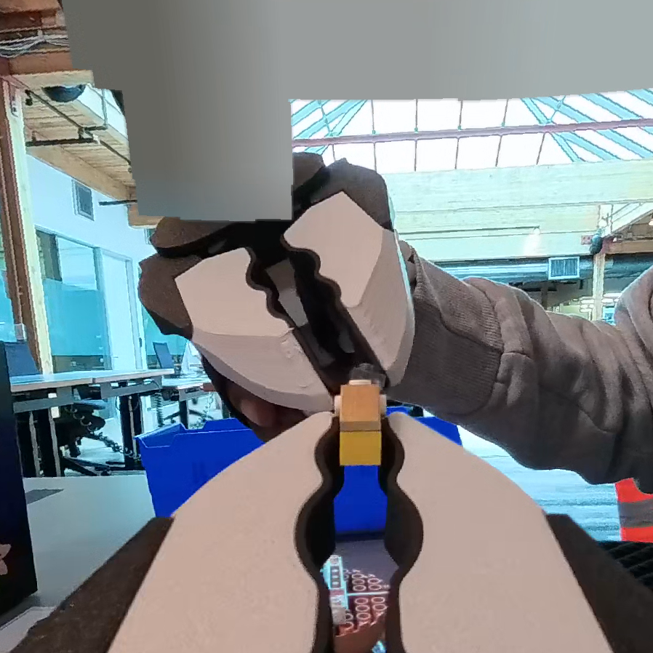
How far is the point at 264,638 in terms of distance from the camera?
0.222ft

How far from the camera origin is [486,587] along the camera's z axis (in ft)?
0.242

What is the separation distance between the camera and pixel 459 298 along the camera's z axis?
12.77 inches

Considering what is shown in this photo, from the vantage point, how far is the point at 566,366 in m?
0.335

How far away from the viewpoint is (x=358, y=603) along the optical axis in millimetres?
346

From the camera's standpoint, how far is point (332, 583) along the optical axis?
0.377 metres

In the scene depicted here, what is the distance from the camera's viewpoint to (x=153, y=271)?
22.6 cm

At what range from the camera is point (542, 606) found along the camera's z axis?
0.230 feet
